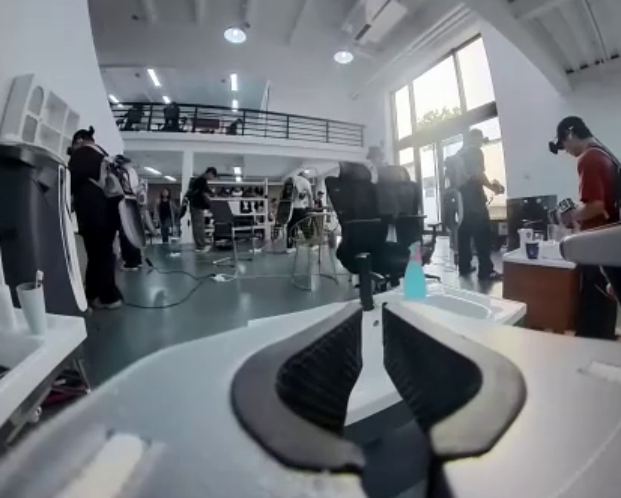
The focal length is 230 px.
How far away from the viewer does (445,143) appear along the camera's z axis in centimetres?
408.1

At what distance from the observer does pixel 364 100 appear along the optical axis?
608.8 centimetres

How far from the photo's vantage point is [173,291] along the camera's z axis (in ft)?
7.727

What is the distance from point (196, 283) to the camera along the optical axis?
262.7cm

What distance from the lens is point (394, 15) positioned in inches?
121.80

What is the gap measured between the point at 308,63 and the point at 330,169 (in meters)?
3.379

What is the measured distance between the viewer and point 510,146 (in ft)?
8.257

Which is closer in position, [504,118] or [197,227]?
[504,118]

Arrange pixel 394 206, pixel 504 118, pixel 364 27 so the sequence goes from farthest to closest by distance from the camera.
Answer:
1. pixel 364 27
2. pixel 504 118
3. pixel 394 206

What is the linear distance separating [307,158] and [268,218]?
200.6cm

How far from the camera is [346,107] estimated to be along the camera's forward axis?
6.256 meters

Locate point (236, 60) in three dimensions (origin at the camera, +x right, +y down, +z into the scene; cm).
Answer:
(-240.9, -508.3, 510.3)

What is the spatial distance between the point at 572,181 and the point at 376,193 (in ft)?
9.834

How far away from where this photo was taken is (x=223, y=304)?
205.5 centimetres

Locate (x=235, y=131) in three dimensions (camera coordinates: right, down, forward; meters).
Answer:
(-2.188, -3.073, 5.716)

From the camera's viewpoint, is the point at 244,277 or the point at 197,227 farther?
the point at 197,227

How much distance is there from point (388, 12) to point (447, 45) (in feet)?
5.422

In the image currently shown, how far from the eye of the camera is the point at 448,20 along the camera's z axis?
8.450ft

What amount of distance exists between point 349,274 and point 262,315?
1.273 m

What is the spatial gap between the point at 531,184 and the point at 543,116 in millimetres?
1113

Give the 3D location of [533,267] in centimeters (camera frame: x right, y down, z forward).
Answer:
(112.7, 16.7, 85.0)

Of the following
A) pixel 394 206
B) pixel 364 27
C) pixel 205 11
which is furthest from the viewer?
pixel 205 11

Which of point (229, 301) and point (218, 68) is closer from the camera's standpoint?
point (229, 301)
